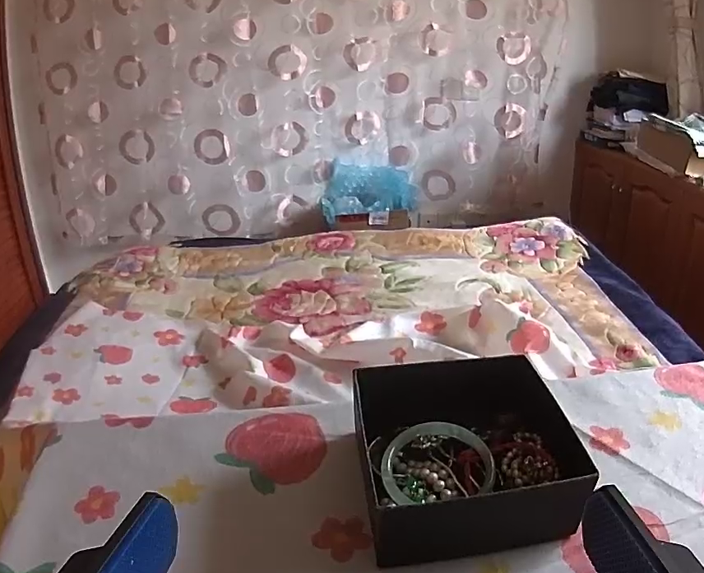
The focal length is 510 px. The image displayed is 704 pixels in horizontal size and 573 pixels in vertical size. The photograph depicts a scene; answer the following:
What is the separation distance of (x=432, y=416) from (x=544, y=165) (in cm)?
204.9

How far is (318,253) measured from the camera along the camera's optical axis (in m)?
1.375

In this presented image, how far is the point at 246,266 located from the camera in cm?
132.8

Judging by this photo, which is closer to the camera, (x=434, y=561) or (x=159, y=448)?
(x=434, y=561)

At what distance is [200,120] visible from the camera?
74.45 inches

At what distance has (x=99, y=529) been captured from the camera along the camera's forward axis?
27.5 centimetres

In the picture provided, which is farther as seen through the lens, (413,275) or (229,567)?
(413,275)

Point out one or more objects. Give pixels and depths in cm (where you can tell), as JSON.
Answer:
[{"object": "floral quilt", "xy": [341, 286], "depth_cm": 122.1}, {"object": "black open box", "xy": [481, 521], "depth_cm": 23.9}, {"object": "pale green bangle", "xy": [440, 432]}]

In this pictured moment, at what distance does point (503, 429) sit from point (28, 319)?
109.7 centimetres

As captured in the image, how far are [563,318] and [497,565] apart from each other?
898 millimetres

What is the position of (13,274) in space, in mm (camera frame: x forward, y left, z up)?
(1021, 812, 55)

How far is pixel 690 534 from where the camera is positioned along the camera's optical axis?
0.244 metres

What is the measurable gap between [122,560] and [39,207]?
2.305 meters

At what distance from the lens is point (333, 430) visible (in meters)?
0.362

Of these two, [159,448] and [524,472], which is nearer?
[524,472]

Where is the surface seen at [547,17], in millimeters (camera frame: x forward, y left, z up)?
(1834, -801, 1176)

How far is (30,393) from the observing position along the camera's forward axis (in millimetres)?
696

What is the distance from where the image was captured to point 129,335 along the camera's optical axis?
38.36 inches
